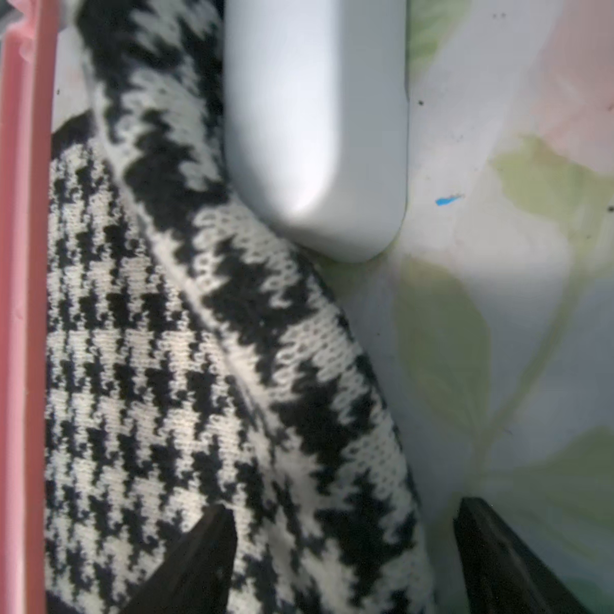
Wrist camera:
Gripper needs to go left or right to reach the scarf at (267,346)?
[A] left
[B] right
A

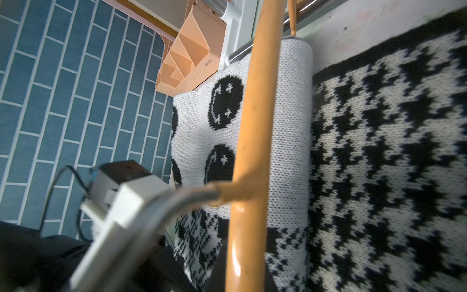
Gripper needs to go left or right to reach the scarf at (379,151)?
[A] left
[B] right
B

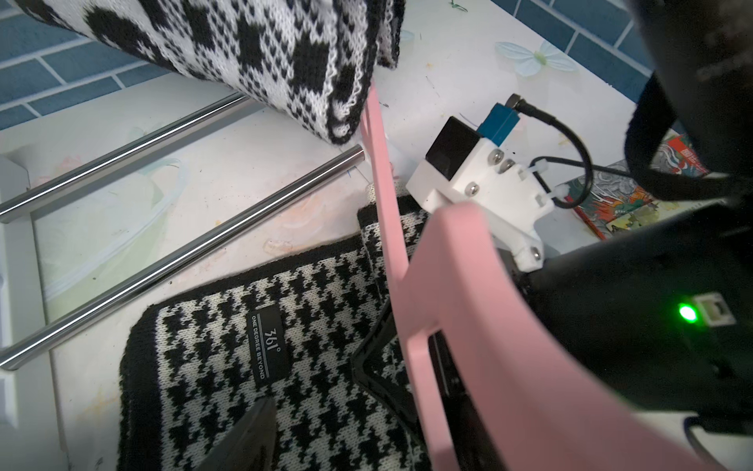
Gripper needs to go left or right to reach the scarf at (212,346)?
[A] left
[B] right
A

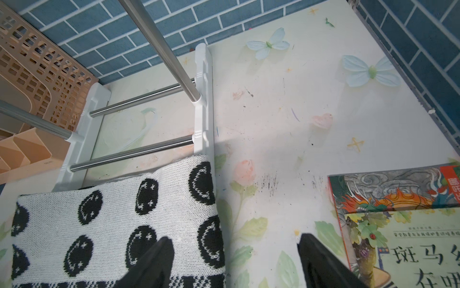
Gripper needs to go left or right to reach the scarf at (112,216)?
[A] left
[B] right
A

